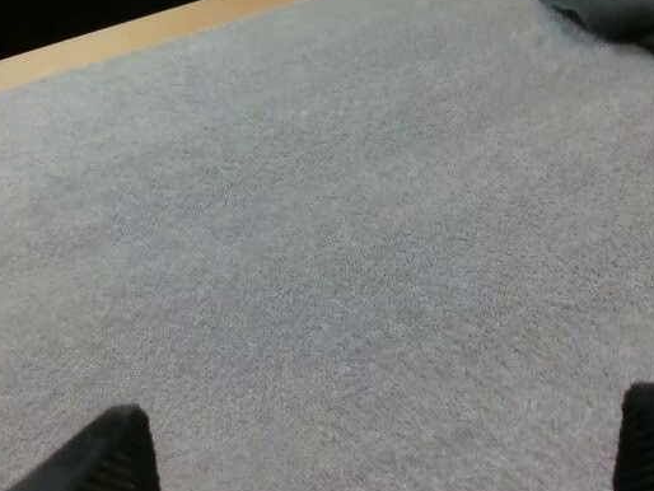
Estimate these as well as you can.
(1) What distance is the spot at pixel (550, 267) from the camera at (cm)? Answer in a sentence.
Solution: It's 39.6 cm away.
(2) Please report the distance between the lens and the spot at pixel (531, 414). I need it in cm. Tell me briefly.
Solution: Roughly 34.0 cm.
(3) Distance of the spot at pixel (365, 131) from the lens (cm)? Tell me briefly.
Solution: Close to 49.9 cm.
